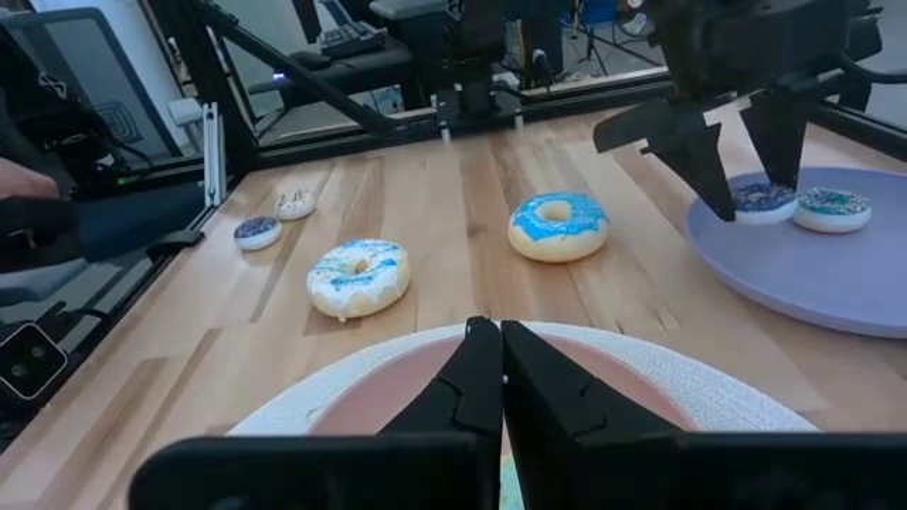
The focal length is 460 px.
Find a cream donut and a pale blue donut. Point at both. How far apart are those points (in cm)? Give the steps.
Cream donut: pixel (357, 281), depth ≈ 35.5 cm
Pale blue donut: pixel (540, 227), depth ≈ 37.7 cm
Gap in the image plane ≈ 15.1 cm
Depth gap = 37.7 - 35.5 = 2.2 cm
Straight-line distance = √(gap in the image plane² + depth gap²) = √(15.1² + 2.2²) = 15.3 cm
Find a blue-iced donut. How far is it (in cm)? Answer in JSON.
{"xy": [763, 200], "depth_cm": 33.2}
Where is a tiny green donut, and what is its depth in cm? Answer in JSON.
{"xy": [836, 203], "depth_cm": 35.0}
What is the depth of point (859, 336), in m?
0.27
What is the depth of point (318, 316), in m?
0.37
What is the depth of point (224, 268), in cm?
46.8
